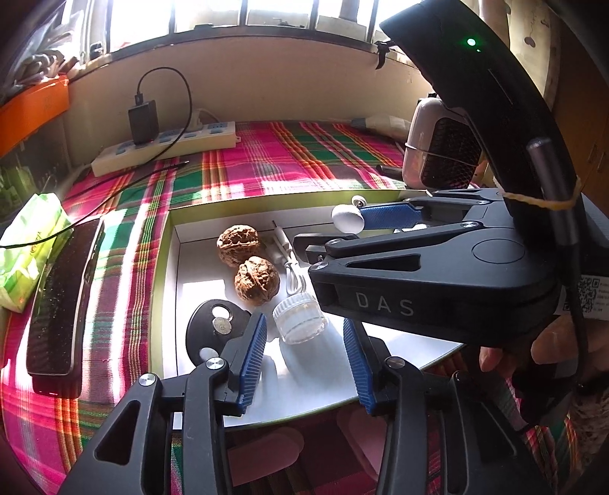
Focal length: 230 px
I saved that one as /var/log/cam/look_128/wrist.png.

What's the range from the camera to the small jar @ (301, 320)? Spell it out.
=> five inches
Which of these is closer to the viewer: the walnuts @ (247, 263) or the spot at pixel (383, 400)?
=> the spot at pixel (383, 400)
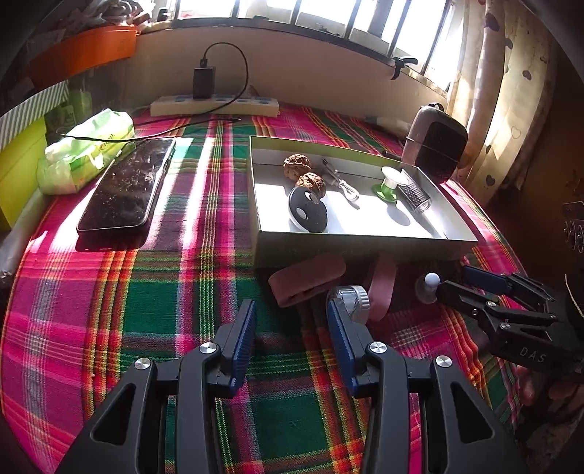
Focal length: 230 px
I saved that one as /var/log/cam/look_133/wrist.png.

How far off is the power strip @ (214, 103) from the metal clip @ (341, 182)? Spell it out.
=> twelve inches
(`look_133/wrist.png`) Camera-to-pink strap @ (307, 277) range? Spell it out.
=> five inches
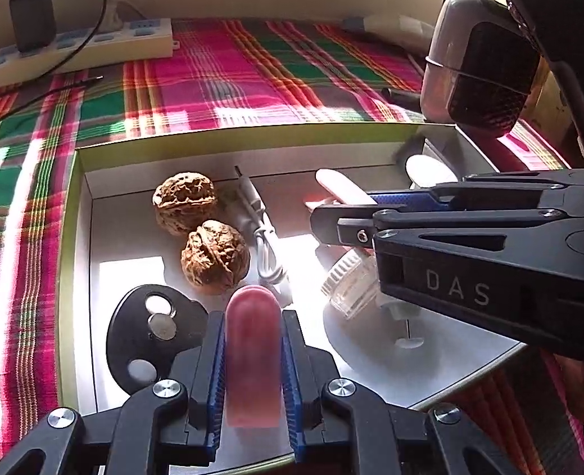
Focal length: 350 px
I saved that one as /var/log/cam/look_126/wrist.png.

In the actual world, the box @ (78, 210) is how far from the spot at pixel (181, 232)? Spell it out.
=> two inches
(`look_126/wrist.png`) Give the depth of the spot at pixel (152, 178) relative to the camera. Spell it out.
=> seven inches
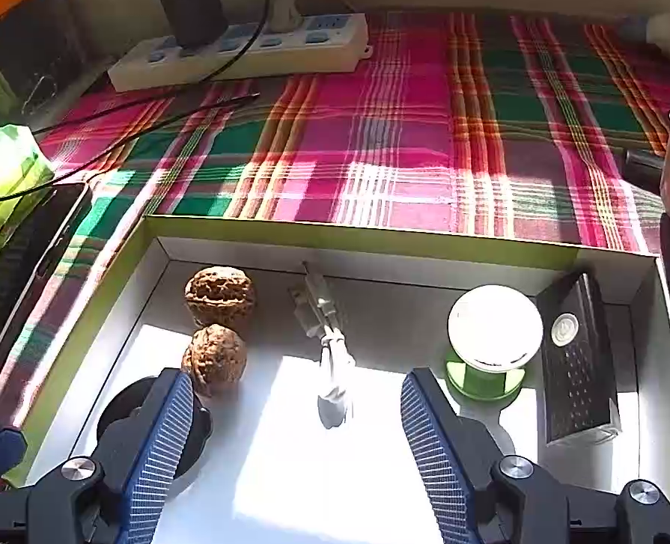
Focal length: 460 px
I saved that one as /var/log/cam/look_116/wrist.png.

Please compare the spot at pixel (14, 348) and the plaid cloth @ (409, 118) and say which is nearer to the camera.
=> the spot at pixel (14, 348)
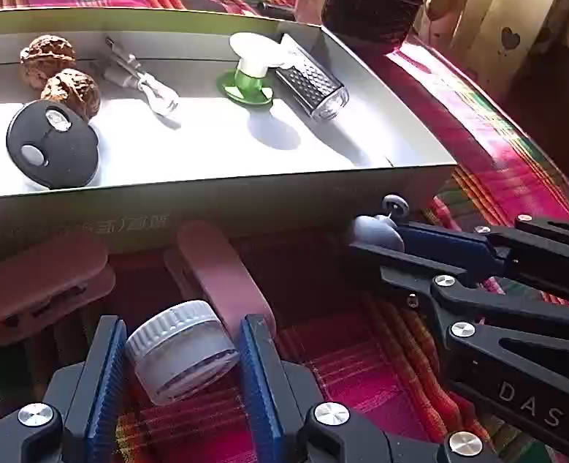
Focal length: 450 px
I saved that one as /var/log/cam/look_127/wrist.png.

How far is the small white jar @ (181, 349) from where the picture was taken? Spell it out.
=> four inches
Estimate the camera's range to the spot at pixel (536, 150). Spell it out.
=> seventeen inches
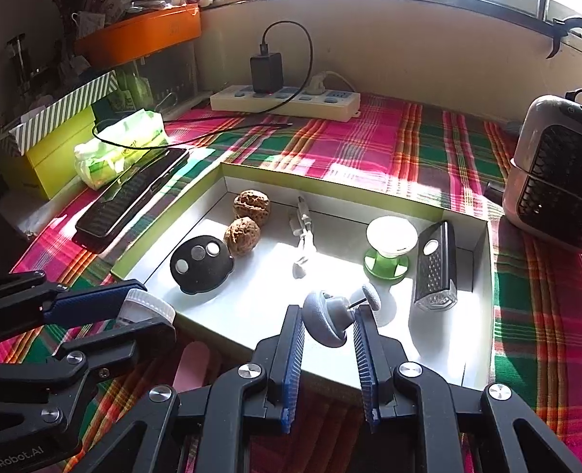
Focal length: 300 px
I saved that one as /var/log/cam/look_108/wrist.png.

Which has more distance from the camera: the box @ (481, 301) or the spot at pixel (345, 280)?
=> the spot at pixel (345, 280)
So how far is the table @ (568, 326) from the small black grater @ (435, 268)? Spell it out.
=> five inches
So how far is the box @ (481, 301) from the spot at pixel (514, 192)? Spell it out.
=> five inches
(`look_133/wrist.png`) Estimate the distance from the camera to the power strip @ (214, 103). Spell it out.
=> thirteen inches
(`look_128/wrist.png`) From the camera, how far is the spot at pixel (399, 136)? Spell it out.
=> sixteen inches
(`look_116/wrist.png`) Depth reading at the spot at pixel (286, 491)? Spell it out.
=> six inches
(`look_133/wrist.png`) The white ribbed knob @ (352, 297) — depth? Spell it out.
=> five inches
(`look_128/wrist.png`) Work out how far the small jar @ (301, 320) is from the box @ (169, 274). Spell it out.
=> four inches
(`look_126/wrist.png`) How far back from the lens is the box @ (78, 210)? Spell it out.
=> five inches
